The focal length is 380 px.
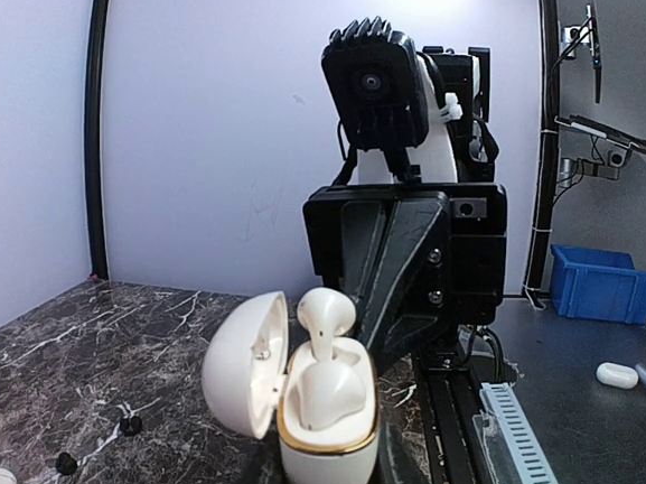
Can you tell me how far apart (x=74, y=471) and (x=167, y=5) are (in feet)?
2.903

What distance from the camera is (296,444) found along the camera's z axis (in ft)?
0.224

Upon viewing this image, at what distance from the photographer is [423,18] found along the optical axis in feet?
2.168

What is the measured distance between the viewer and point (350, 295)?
136 mm

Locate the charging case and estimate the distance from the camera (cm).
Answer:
(325, 447), 6.7 cm

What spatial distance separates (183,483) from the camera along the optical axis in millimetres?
68

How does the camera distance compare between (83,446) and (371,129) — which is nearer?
(371,129)

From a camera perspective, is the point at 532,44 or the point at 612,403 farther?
the point at 532,44

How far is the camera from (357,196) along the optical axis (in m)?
0.178

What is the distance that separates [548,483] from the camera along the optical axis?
10.80 inches

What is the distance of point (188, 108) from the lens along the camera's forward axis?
76.1 cm

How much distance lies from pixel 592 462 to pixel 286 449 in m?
0.410

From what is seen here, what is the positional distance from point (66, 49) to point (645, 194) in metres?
1.533

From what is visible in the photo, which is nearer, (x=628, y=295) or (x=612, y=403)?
(x=612, y=403)

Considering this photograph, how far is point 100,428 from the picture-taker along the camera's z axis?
0.340m

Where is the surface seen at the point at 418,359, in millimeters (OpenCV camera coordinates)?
(137, 168, 526)

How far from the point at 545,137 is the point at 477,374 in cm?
49.4

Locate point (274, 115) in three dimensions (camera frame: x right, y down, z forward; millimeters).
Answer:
(-97, -254, 744)
